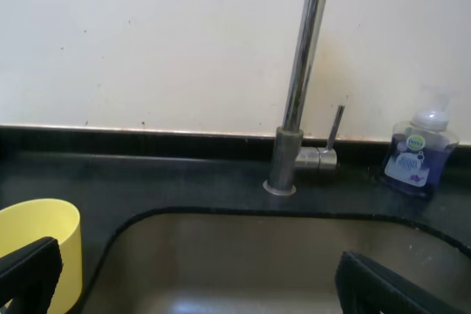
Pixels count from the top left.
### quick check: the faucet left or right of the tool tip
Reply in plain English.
My answer: right.

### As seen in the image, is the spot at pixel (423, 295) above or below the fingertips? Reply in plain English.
The spot at pixel (423, 295) appears below the fingertips in the image.

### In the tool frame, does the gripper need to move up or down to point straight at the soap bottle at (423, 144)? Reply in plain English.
Go down.

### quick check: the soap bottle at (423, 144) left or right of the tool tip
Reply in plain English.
My answer: right.

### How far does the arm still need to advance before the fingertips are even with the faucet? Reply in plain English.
Roughly 10.8 inches.

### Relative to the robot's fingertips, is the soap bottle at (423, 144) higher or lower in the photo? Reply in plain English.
The soap bottle at (423, 144) is higher in the photo.

